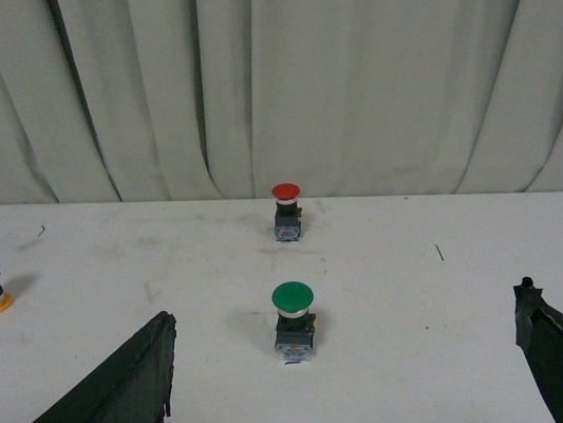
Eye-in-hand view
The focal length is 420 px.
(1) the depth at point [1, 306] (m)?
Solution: Looks like 0.503 m.
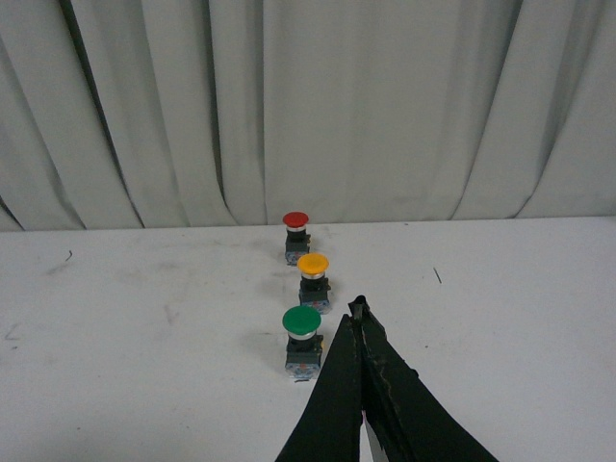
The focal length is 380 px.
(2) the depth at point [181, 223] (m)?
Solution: Looks like 0.702 m.
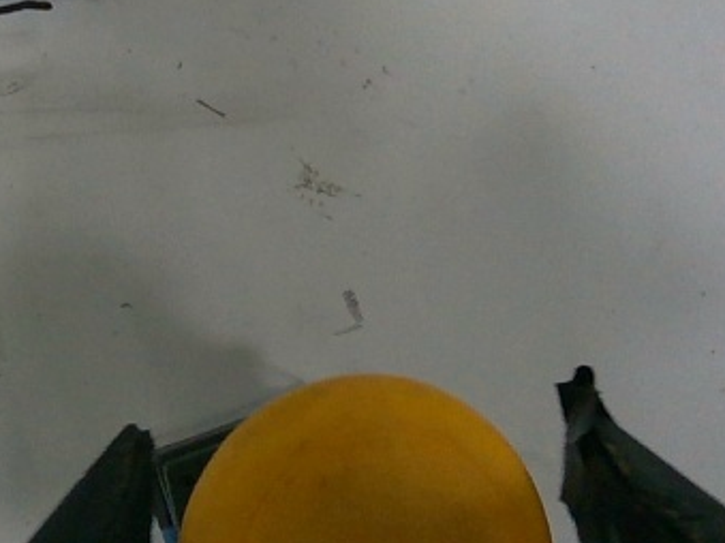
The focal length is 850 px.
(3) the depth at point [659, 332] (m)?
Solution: Looks like 0.183 m.
